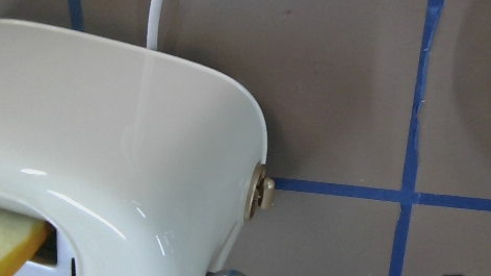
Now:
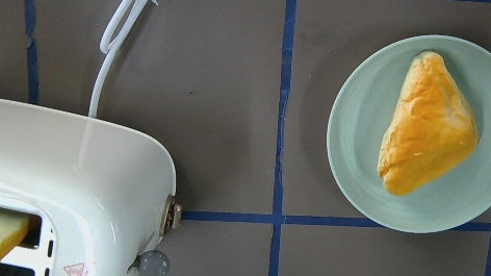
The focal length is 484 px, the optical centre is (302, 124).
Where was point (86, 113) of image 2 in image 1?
[144, 42]
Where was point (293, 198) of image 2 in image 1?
[434, 170]
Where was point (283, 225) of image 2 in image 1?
[415, 206]
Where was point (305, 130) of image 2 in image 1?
[461, 72]
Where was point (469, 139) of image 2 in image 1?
out of view
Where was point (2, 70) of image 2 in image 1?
out of view
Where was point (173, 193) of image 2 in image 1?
[263, 160]
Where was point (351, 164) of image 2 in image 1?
out of view
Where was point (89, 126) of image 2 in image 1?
[148, 64]
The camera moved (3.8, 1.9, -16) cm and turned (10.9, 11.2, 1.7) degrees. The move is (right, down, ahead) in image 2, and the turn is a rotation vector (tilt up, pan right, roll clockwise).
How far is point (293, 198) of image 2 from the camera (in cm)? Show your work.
Match in image 1: (434, 170)
Lens distortion: small
With the camera's turn undone = (434, 170) rotated by (-10.9, -11.2, -1.7) degrees = (342, 260)
Parallax in y = 260 - 198 = 62 px
Pixels from centre = 260 - 124 = 136 px
Depth = (focal length * move down - pixels from centre * move ahead) / parallax = (484 * 1.9 - 136 * (-16)) / 62 = (919.6 - (-2176)) / 62 = 3095.6 / 62 = 49.9 cm
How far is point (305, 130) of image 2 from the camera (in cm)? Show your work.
Match in image 1: (461, 72)
Lens distortion: small
With the camera's turn undone = (461, 72) rotated by (-10.9, -11.2, -1.7) degrees = (361, 162)
Parallax in x = 361 - 305 = 56 px
Pixels from centre = 361 - 302 = 59 px
Depth = (focal length * move right - pixels from centre * move ahead) / parallax = (484 * 3.8 - 59 * (-16)) / 56 = (1839.2 - (-944)) / 56 = 2783.2 / 56 = 49.7 cm
